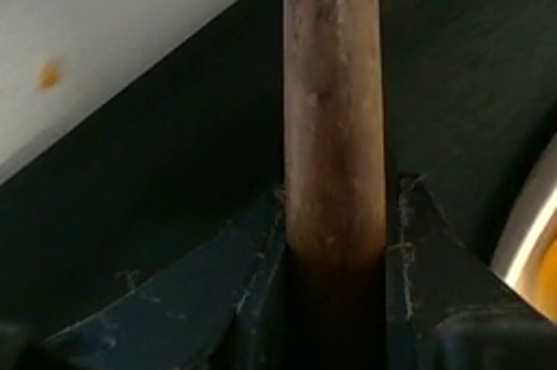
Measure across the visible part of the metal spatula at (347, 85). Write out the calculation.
Actual span ~ 1.2 cm
Endpoints: (284, 87), (382, 85)
Apparent span = sqrt((382 - 284)**2 + (87 - 85)**2) = 98 px
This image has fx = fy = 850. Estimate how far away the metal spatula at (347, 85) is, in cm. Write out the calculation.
Distance = focal length * actual span / apparent span = 850 * 1.2 / 98 = 10.4 cm
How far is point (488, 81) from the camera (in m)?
0.153
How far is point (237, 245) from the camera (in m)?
0.107
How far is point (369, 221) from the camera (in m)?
0.102
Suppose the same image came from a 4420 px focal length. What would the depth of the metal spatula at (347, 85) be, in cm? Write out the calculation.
Distance = focal length * actual span / apparent span = 4420 * 1.2 / 98 = 54.1 cm
